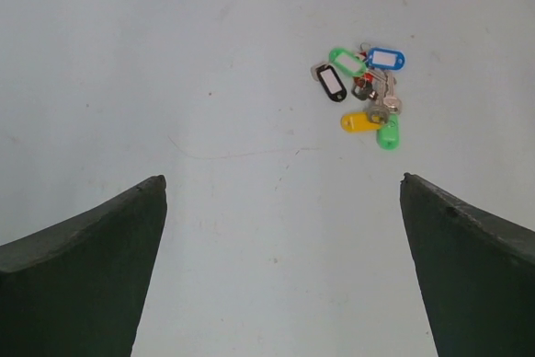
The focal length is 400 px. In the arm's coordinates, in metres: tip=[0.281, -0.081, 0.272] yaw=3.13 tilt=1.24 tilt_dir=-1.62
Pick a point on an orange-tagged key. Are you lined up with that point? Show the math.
Orange-tagged key: pixel (354, 121)
Spot straight below the gripper: (258, 249)
Offset right in the picture ≈ 0.105 m
Offset up in the picture ≈ 0.139 m
Picture right, in the arm's axes = (cos(yaw), sin(yaw)) = (cos(3.13), sin(3.13)) = (-1.000, 0.012)
Picture up, in the arm's axes = (-sin(yaw), cos(yaw)) = (-0.012, -1.000)
Move = offset right * picture right + offset up * picture up = 0.105 * (-1.000, 0.012) + 0.139 * (-0.012, -1.000) = (-0.107, -0.138) m
New position = tip + move = (0.281, -0.081) + (-0.107, -0.138) = (0.174, -0.219) m
Length of the move = sqrt((-0.107)^2 + (-0.138)^2) = 0.175 m
Lined up (within 0.02 m)? 0.175 >= 0.02, so no
